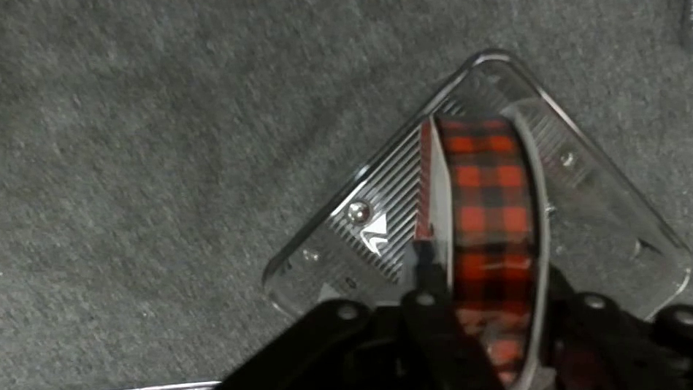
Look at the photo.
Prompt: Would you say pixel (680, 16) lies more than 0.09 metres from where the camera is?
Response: yes

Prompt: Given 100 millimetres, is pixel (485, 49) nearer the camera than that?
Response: no

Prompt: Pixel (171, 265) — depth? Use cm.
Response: 24.3 centimetres

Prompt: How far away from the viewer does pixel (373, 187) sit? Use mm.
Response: 231 millimetres

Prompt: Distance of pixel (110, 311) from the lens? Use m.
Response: 0.249 metres

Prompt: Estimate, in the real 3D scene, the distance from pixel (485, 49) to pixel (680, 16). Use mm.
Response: 81 millimetres

